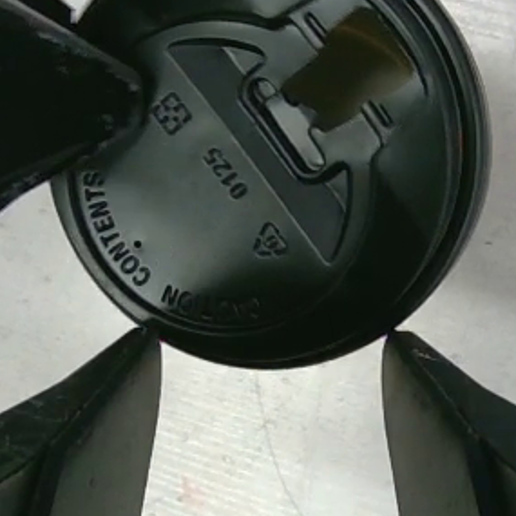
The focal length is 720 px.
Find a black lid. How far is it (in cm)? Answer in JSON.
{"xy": [292, 200], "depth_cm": 13.3}
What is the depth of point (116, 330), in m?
0.260
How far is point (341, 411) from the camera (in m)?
0.248
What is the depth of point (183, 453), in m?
0.266
